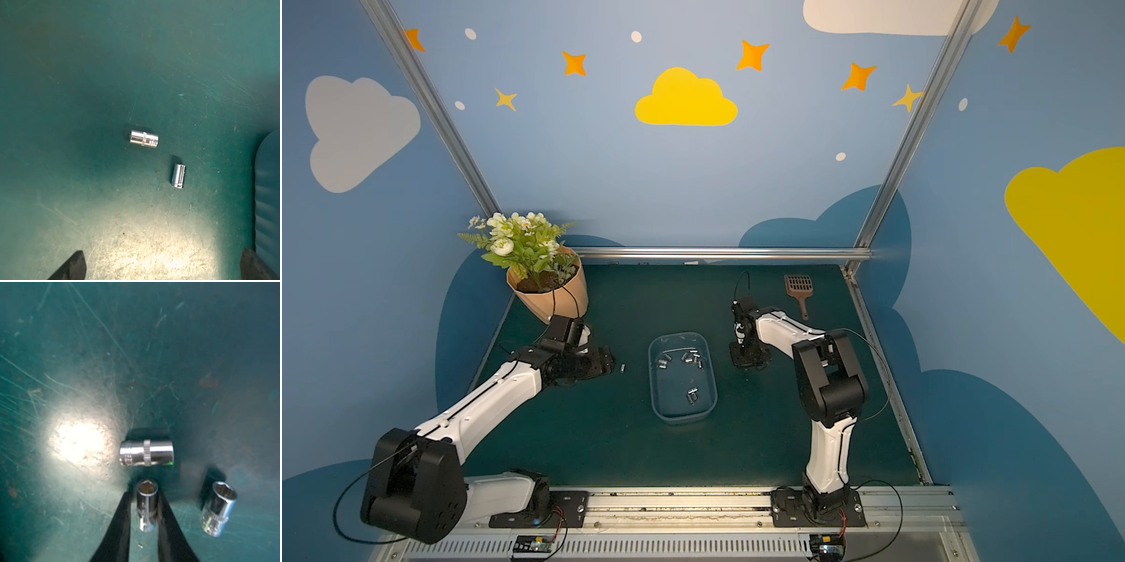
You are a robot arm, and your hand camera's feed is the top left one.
How big is the sideways gap from the hand to the storage box at pixel <276, 196>, and which way? A rough figure will do. Write numbers in words.
Right ten centimetres

Along the approach direction, how far must the gripper still advance to reach the storage box at pixel <276, 196>? A rough figure will do. Write numbers in words.
Seven centimetres

